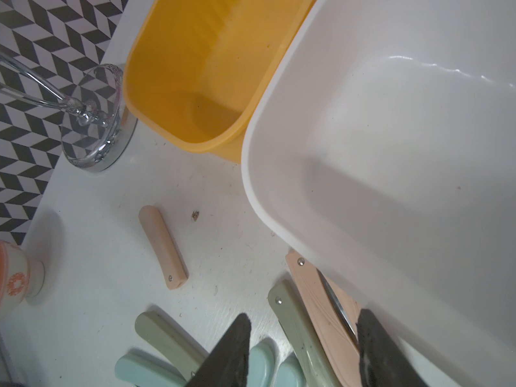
How far away from the viewer does the peach knife located at 320,291 sit? A rough figure will do. Tell me briefly.

About 0.16 meters from the camera.

Relative to the gripper, is the peach knife located at 320,291 on the left? Write 1 for yes and 0 for no.

0

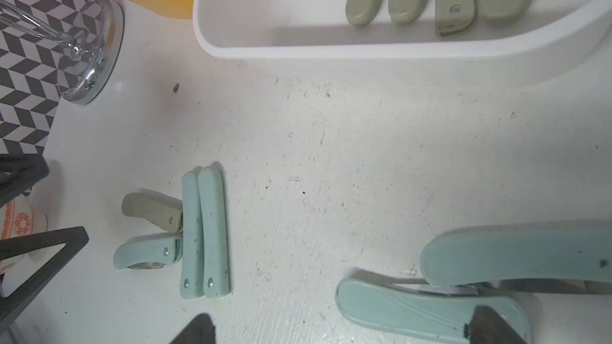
How far away from the viewer does the mint knife located at 413,310 sit? A rough figure will do. Tell me briefly.

About 0.17 meters from the camera.

Relative to the gripper, is the mint knife located at 413,310 on the left? Write 1 for yes and 0 for no.

0

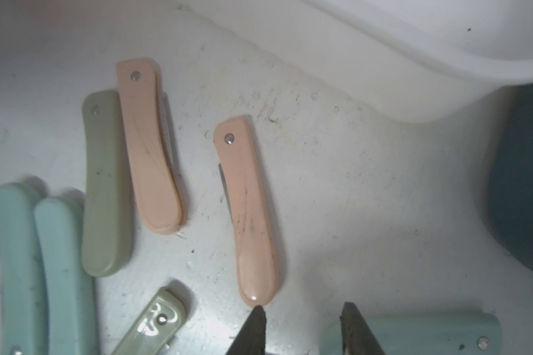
How far away from the viewer does the peach knife located at 248,213 sit? A rough figure will do. Tell me briefly.

About 0.13 meters from the camera.

Relative to the gripper, is the peach knife located at 248,213 on the left? Write 1 for yes and 0 for no.

1

